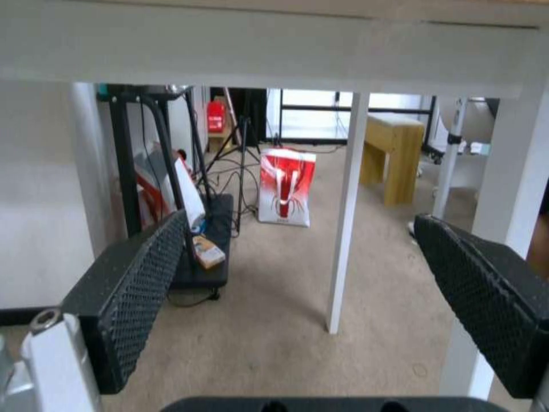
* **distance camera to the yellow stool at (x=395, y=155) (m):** 1.75
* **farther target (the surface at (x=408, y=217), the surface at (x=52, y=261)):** surface at (x=408, y=217)
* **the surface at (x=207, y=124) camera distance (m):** 2.44
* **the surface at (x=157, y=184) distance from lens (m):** 0.99
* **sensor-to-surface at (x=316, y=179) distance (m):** 2.13
